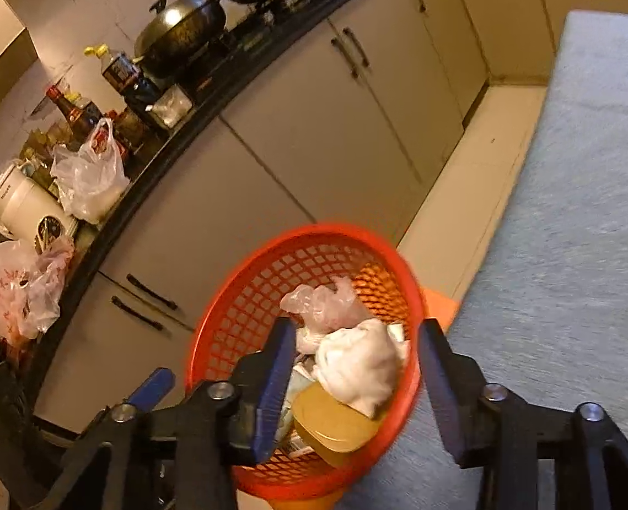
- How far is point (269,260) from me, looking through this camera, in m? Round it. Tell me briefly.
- The distance from the camera to point (269,260) is 0.29 m.
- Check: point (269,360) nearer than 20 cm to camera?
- yes
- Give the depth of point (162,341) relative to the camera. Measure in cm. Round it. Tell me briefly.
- The distance between the lens and point (162,341) is 67 cm.
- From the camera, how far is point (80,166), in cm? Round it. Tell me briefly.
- The distance from the camera to point (80,166) is 52 cm.
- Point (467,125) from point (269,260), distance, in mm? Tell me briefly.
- The distance separating point (467,125) and point (269,260) is roughly 1308 mm.
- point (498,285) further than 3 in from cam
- yes
